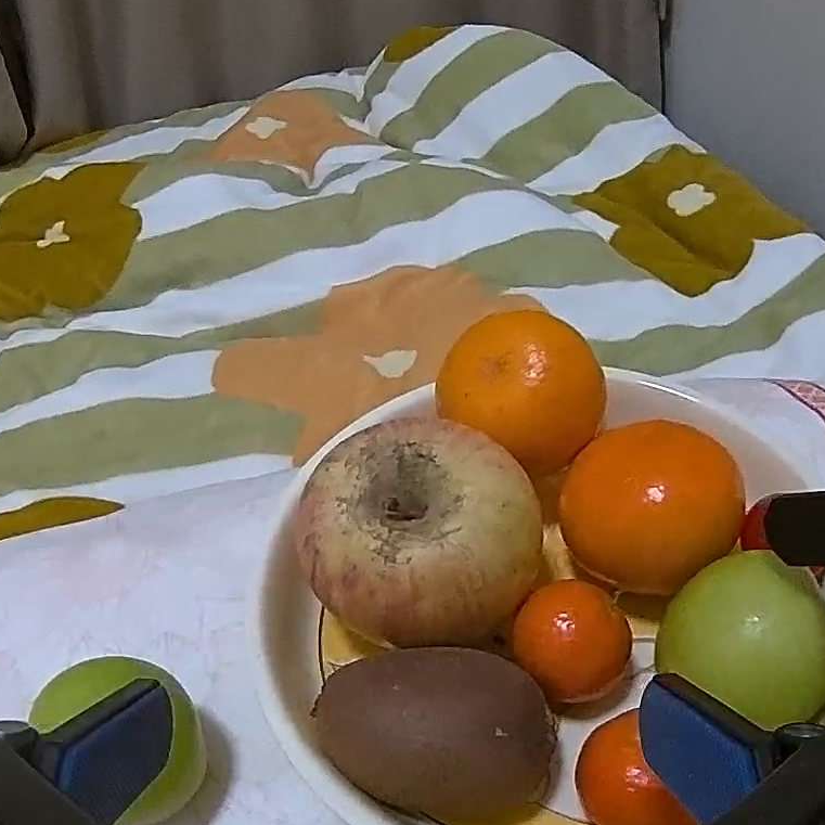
Prompt: If I push the green apple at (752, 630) from its right side, will it move toward the centre or away from the centre of the photo?
Response: toward the centre

Prompt: Of the left or right border of the picture, which does the green apple sit nearer to?
Response: right

